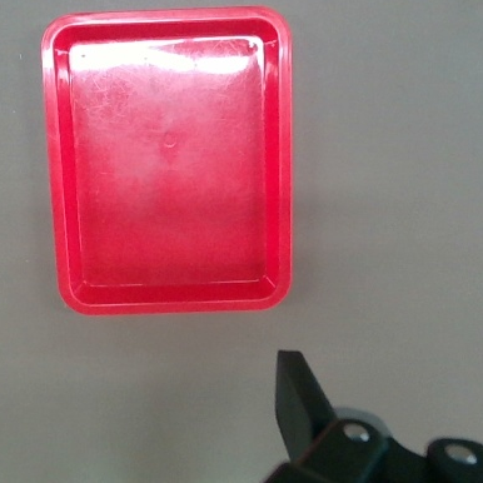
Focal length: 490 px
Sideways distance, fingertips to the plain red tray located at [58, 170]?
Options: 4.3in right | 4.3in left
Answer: 4.3in left
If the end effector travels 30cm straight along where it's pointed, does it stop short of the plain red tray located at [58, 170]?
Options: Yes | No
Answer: Yes
